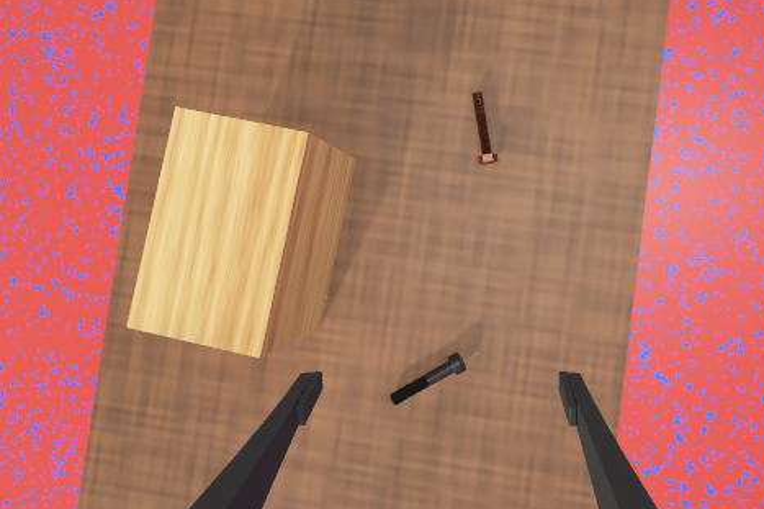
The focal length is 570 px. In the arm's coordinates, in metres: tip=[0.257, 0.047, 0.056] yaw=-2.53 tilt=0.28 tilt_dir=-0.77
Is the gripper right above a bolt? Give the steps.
Bolt: pixel (429, 378)
Going straight down, the gripper lands at: (461, 330)
Error right in the image ≈ -0.014 m
Error up in the image ≈ -0.021 m
Image right, in the arm's axes = (cos(yaw), sin(yaw)) = (cos(-2.53), sin(-2.53)) = (-0.819, -0.574)
Image up, in the arm's axes = (-sin(yaw), cos(yaw)) = (0.574, -0.819)
Move = error right · image right + error up · image up = -0.014 · (-0.819, -0.574) + (-0.021) · (0.574, -0.819) = (-0.001, 0.025) m
New position = tip + move = (0.257, 0.047) + (-0.001, 0.025) = (0.256, 0.072) m
Length of the move = √((-0.001)² + 0.025²) = 0.025 m
Lined up (within 0.02 m)? 0.025 ≥ 0.02, so no
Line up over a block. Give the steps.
Block: pixel (241, 234)
Going straight down, the gripper lands at: (461, 330)
Error right in the image ≈ -0.074 m
Error up in the image ≈ 0.044 m
Image right, in the arm's axes = (cos(yaw), sin(yaw)) = (cos(-2.53), sin(-2.53)) = (-0.819, -0.574)
Image up, in the arm's axes = (-sin(yaw), cos(yaw)) = (0.574, -0.819)
Move = error right · image right + error up · image up = -0.074 · (-0.819, -0.574) + 0.044 · (0.574, -0.819) = (0.086, 0.006) m
New position = tip + move = (0.257, 0.047) + (0.086, 0.006) = (0.343, 0.053) m
Length of the move = √(0.086² + 0.006²) = 0.086 m
Lined up before the move (within 0.02 m)? 0.086 ≥ 0.02, so no
